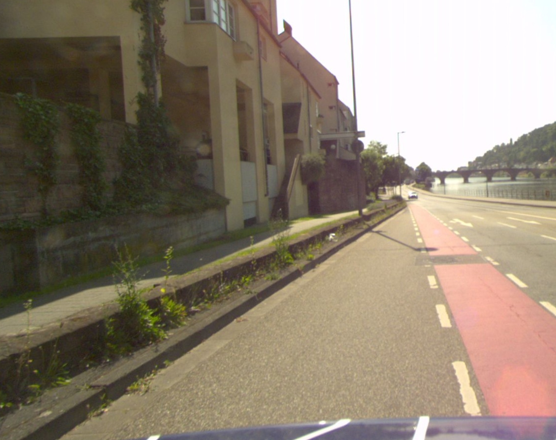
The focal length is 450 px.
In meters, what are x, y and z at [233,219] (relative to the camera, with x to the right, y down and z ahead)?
(-1.29, -0.03, 17.40)

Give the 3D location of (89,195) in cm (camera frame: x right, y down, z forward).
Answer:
(-362, -55, 1116)

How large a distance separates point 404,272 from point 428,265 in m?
0.79

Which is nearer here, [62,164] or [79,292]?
[79,292]

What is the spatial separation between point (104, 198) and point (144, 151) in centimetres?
202

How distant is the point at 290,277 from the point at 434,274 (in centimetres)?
267

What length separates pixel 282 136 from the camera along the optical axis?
2540 cm

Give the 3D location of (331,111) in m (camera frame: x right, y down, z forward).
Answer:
(6.45, -12.52, 52.65)

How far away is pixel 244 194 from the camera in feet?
61.2

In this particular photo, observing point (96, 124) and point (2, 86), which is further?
point (2, 86)

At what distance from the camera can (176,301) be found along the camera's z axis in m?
5.94

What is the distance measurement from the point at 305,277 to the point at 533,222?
13.1 metres

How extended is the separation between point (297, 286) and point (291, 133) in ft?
73.3

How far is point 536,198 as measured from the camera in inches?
1498

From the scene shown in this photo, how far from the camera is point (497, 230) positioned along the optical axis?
49.5 feet

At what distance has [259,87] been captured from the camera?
2128cm

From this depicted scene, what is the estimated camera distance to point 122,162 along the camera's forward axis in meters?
12.4

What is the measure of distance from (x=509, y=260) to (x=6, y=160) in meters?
9.30

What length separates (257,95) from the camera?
2076cm

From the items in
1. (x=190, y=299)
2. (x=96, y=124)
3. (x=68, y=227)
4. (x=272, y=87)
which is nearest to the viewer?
(x=190, y=299)

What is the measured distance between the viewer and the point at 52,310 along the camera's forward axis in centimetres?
769

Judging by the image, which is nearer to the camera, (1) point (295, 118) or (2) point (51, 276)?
(2) point (51, 276)

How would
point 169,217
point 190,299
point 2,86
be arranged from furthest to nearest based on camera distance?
point 2,86
point 169,217
point 190,299
